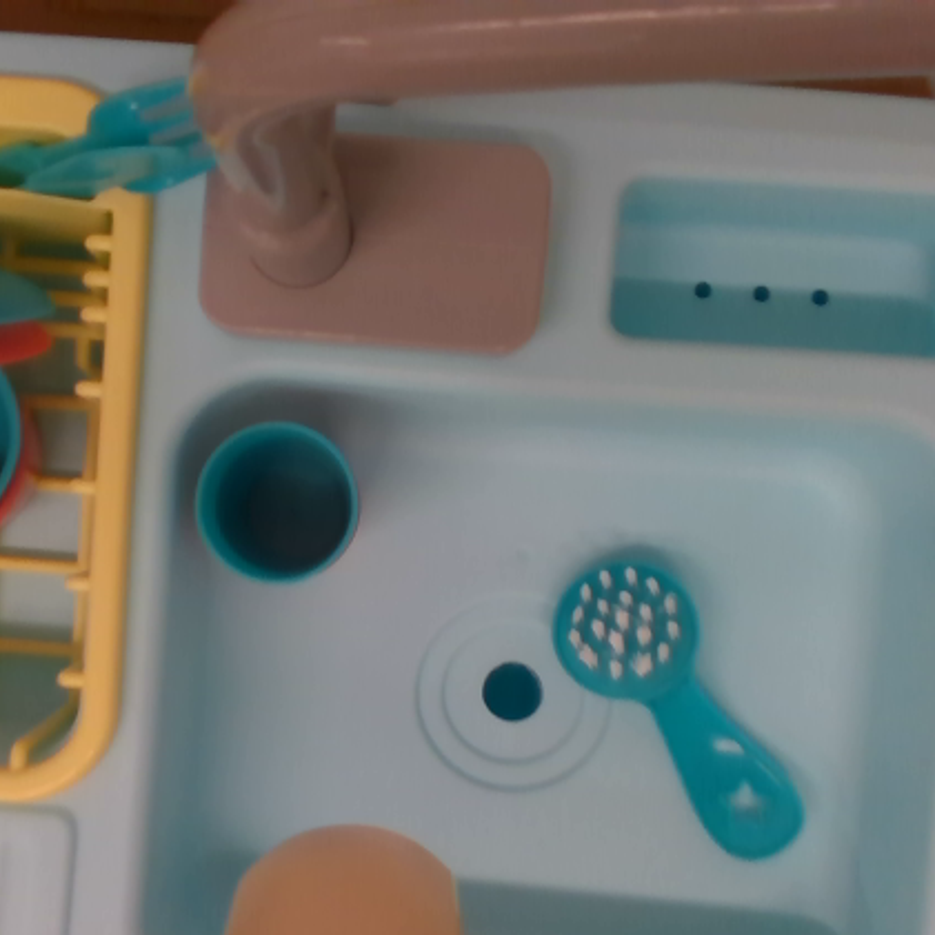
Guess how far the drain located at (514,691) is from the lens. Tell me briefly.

Maybe 41.2 centimetres.

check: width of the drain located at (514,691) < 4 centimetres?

yes

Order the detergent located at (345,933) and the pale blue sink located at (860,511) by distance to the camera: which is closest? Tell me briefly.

That's the detergent.

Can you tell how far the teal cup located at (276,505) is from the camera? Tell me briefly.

The teal cup located at (276,505) sits about 39.9 centimetres away.

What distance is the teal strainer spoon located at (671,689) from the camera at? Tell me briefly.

38.5 centimetres or so.

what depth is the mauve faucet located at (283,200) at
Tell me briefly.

About 26.2 centimetres from the camera.

